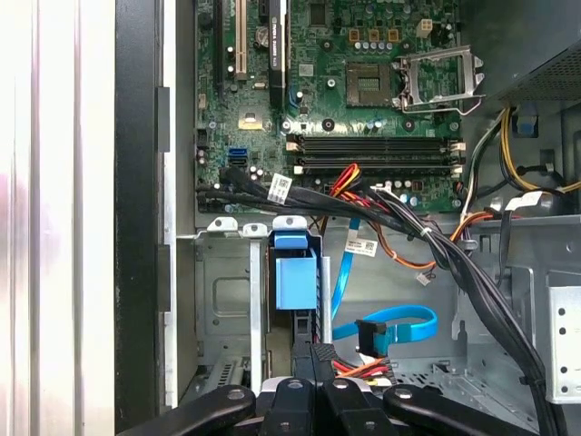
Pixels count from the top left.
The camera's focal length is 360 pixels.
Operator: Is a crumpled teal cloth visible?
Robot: no
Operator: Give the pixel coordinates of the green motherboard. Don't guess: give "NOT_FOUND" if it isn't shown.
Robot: (363, 101)
